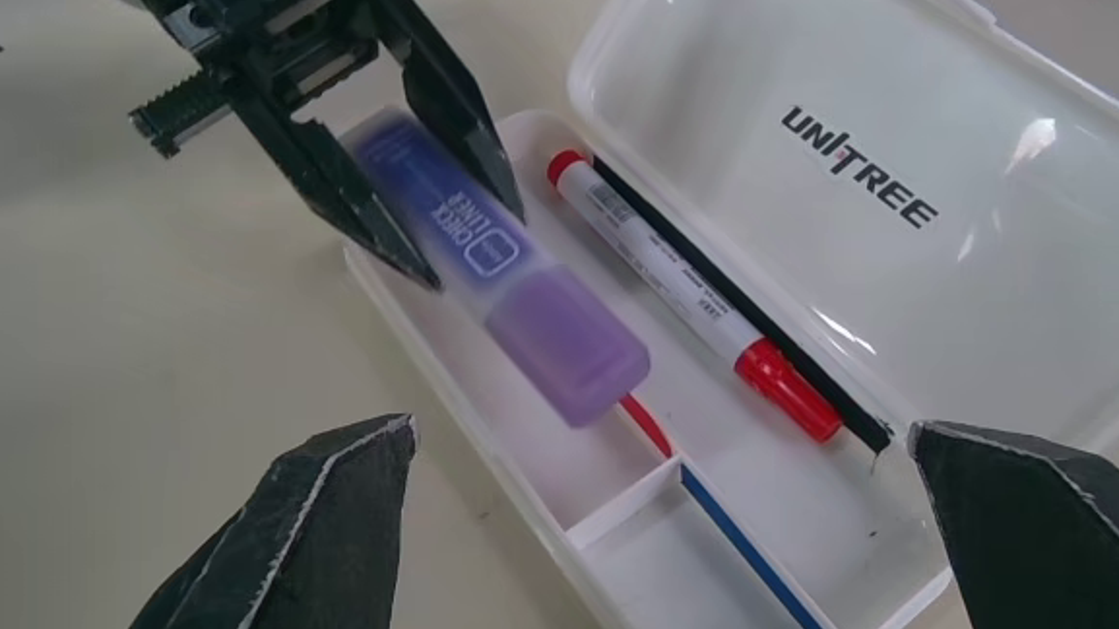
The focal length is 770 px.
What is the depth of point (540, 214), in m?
0.26
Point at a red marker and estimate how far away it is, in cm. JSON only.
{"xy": [687, 294], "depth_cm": 23.1}
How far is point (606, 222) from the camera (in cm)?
24.9
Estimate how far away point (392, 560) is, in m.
0.09
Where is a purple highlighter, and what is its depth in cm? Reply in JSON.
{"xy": [545, 319], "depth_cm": 18.6}
